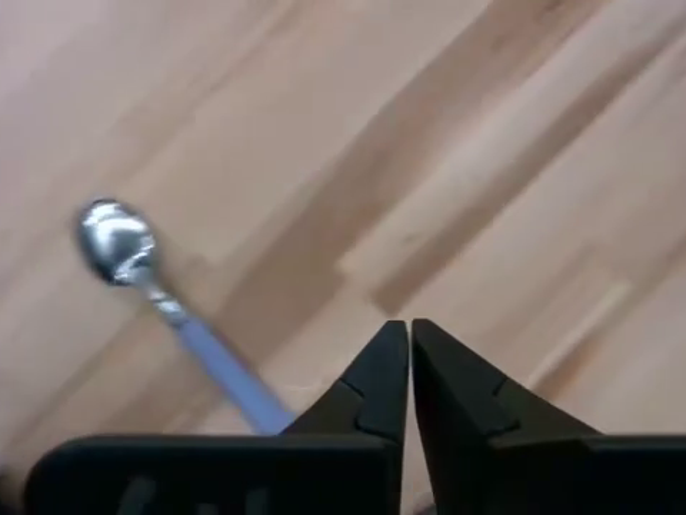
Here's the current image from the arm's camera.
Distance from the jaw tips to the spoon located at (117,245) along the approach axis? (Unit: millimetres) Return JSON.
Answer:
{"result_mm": 126}
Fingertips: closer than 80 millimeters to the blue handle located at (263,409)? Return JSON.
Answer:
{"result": false}
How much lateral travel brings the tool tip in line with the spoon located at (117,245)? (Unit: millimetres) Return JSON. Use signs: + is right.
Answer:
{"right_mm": -139}
